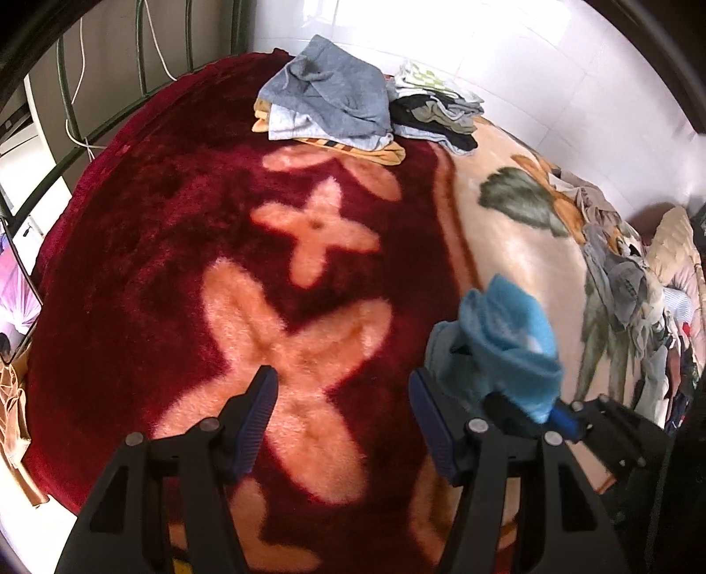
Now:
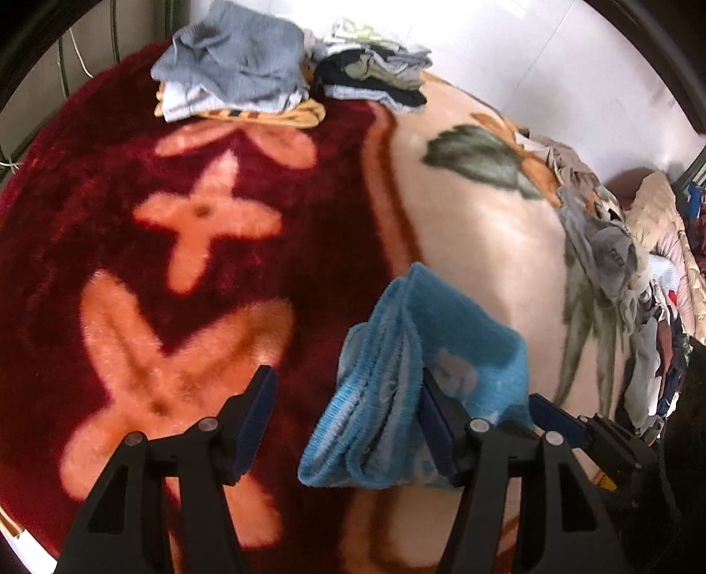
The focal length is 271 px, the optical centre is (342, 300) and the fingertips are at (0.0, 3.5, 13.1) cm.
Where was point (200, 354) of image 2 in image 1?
[318, 337]
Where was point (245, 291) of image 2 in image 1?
[356, 291]
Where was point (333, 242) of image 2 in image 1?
[418, 262]
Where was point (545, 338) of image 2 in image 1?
[566, 352]
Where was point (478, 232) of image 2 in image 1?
[519, 263]
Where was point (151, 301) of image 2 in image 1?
[275, 291]
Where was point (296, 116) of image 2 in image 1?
[382, 155]
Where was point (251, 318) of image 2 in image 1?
[360, 312]
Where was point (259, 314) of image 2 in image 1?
[366, 310]
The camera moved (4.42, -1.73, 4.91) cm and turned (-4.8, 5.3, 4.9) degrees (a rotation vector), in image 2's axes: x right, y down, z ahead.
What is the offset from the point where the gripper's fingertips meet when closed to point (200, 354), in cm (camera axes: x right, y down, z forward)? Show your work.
Same point in image 1: (318, 337)
Lens distortion: too large to triangulate
Depth by eye ~ 12.5 cm
Right of the camera ~ -7.4 cm
Down from the camera ~ 2.8 cm
From the fingertips = (right, down, depth) - fingertips = (-7.4, 2.8, 12.5) - (0.0, 3.5, 13.1) = (-7.4, -0.7, -0.6) cm
Would the fingertips close on that exact spot? no
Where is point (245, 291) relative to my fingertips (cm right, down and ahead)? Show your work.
Same point in image 1: (356, 291)
Lens distortion: small
Without the rotation = (356, 291) rotated by (4.8, -5.3, -4.9) degrees = (329, 268)
Shift in x = 329 - 245 = 84 px
Pixels from centre = 329 - 342 = -13 px
Depth = (focal length * move right - pixels from centre * move ahead) / shift = (271 * 4.42 - (-13) * 4.91) / 84 = (1197.82 - (-63.83)) / 84 = 1261.65 / 84 = 15.0 cm
Right of the camera ~ -5.6 cm
Down from the camera ~ -0.5 cm
From the fingertips = (right, down, depth) - fingertips = (-5.6, -0.5, 15.0) - (0.0, 3.5, 13.1) = (-5.6, -4.0, 1.9) cm
Would the fingertips close on that exact spot? no
